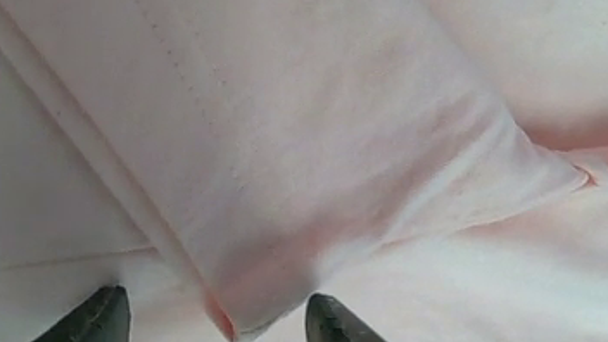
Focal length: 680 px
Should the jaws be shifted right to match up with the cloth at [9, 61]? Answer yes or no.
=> No
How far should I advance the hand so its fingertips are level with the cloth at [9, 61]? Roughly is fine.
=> 2 cm
